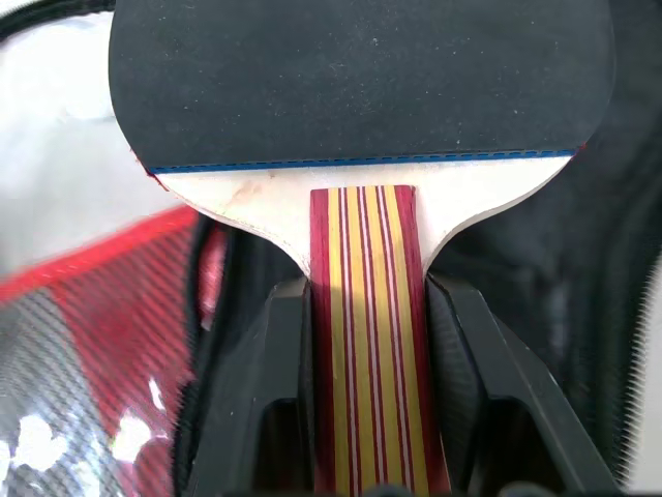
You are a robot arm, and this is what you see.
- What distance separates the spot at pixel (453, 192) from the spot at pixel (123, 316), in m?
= 0.148
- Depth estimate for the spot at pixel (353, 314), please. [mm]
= 82
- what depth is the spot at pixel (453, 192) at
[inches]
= 4.1
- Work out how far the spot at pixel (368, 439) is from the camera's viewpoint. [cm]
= 7.3
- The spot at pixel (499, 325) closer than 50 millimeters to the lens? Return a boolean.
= False
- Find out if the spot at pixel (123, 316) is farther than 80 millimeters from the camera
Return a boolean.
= True
